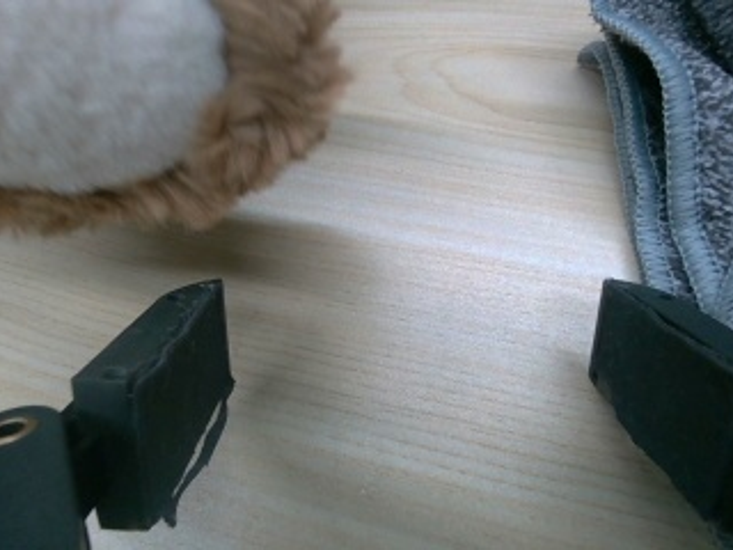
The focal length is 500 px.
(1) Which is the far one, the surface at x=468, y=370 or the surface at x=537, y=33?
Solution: The surface at x=537, y=33.
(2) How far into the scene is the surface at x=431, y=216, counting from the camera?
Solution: Approx. 5.1 in.
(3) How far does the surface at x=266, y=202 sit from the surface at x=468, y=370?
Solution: Approx. 2.8 in.
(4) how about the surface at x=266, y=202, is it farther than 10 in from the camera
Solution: No.
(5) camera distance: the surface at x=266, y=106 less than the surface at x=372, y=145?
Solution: Yes.
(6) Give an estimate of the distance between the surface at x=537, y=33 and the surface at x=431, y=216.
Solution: Approx. 3.2 in.
